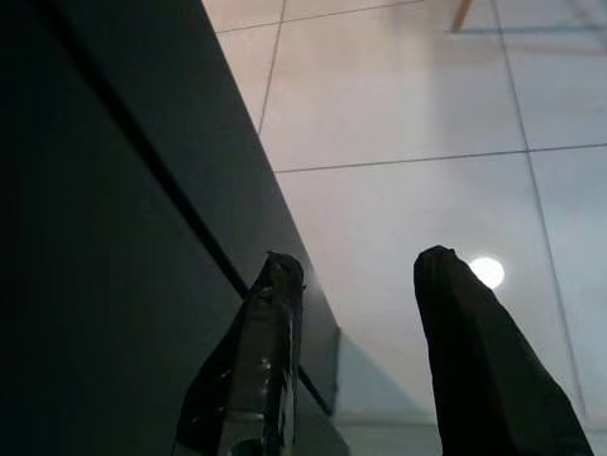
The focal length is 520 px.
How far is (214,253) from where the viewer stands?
38.0 cm

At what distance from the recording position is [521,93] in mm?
981

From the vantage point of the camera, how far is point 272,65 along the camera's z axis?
1.19m

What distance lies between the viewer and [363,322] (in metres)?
0.81

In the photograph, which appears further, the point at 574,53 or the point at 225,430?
the point at 574,53

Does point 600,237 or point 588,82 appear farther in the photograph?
point 588,82

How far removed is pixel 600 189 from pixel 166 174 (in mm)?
778

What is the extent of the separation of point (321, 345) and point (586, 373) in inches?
14.23

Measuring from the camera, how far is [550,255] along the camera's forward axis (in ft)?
2.64

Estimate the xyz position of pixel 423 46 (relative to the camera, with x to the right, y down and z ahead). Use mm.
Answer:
(260, -393, 1115)

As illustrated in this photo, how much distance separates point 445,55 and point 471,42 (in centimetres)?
6.2

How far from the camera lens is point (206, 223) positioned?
0.36 m

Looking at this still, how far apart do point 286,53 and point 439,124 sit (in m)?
0.42

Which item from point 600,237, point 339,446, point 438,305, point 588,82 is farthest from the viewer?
point 588,82

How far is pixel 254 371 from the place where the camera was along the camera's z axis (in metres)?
0.07

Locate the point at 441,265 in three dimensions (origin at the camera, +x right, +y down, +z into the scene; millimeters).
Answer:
(25, 7, 92)

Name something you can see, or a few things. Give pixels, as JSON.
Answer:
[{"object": "black cabinet", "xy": [48, 236]}]

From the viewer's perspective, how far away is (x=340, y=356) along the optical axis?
31.33 inches
